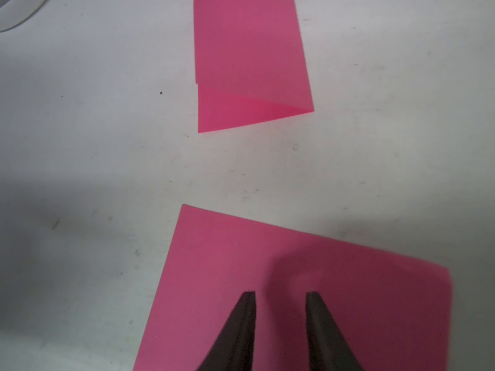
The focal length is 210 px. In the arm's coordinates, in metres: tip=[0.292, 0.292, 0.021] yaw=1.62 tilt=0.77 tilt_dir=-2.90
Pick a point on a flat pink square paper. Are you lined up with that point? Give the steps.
Flat pink square paper: at (212, 257)
Spot straight below the gripper: (285, 295)
Offset right in the picture ≈ -0.043 m
Offset up in the picture ≈ 0.017 m
Picture right, in the arm's axes = (cos(yaw), sin(yaw)) = (cos(1.62), sin(1.62)) = (-0.049, 0.999)
Picture up, in the arm's axes = (-sin(yaw), cos(yaw)) = (-0.999, -0.049)
Move = offset right × picture right + offset up × picture up = -0.043 × (-0.049, 0.999) + 0.017 × (-0.999, -0.049) = (-0.015, -0.044) m
Target = tip + move = (0.292, 0.292) + (-0.015, -0.044) = (0.277, 0.248) m
Length of the move = √((-0.015)² + (-0.044)²) = 0.046 m
Lined up (within 0.02 m)? 0.046 ≥ 0.02, so no
